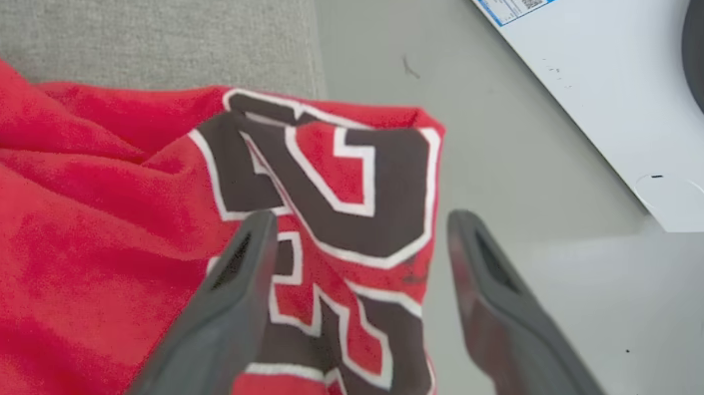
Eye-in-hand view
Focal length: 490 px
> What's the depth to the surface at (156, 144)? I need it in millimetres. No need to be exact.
154 millimeters.
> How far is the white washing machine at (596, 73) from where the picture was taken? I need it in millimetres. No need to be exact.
726 millimeters.
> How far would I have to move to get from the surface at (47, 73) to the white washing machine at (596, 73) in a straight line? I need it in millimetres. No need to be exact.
752 millimeters.
